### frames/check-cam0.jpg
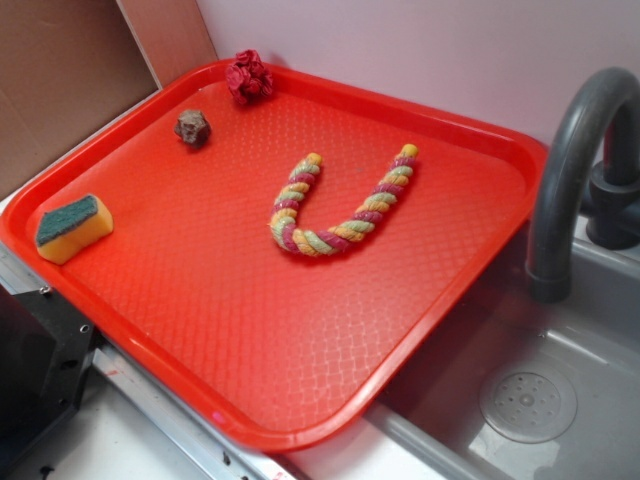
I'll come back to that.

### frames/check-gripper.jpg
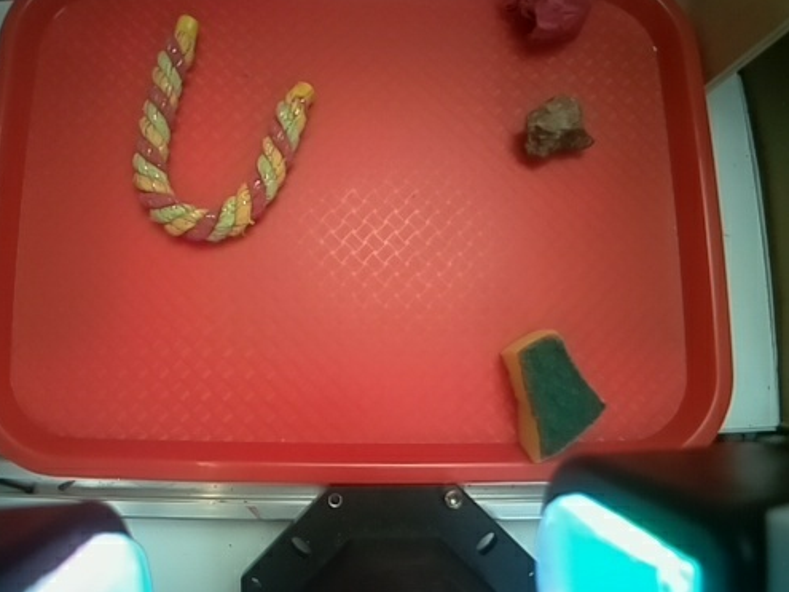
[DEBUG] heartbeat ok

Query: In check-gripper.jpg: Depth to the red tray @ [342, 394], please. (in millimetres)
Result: Roughly 284 millimeters.
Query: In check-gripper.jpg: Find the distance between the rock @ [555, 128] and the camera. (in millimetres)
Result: The rock @ [555, 128] sits about 280 millimeters away.
